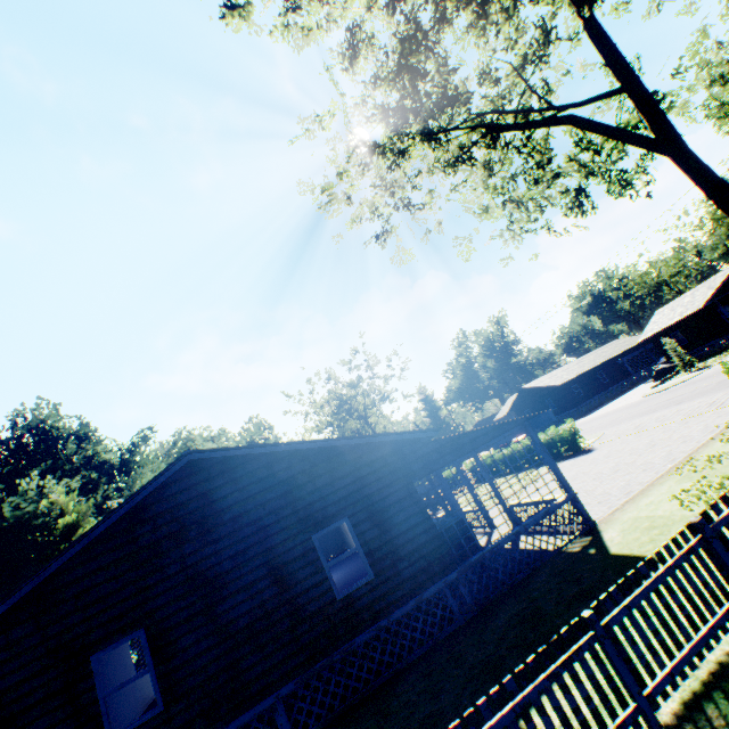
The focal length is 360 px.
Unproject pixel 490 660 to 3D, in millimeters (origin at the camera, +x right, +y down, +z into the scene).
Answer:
(2478, 5819, 7176)

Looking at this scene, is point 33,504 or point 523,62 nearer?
point 523,62

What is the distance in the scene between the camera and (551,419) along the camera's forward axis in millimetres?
11516

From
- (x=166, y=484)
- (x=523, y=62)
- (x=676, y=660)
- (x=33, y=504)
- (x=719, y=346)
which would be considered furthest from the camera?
(x=719, y=346)

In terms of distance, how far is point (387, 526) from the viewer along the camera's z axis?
9766 millimetres

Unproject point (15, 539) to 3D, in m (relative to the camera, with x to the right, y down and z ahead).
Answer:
(-30.71, 15.38, 32.06)

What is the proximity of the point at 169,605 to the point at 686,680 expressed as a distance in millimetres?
9347

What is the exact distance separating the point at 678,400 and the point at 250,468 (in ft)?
85.2

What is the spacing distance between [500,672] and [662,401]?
2610 cm

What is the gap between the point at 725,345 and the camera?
38344 millimetres

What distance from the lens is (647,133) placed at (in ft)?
43.5

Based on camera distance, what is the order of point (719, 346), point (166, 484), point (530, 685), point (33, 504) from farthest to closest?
point (719, 346), point (33, 504), point (166, 484), point (530, 685)

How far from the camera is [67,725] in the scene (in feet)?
23.5

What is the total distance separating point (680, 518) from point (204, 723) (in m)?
11.5

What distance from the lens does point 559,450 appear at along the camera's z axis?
79.3ft

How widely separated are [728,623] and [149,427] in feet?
195

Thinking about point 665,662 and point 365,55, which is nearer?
point 665,662

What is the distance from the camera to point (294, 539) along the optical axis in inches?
364

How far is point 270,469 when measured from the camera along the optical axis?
32.2ft

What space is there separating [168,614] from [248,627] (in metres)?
1.81

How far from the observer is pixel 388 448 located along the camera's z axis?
420 inches

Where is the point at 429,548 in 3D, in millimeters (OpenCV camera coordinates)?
(1749, 4913, 9734)

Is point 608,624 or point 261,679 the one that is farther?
point 261,679
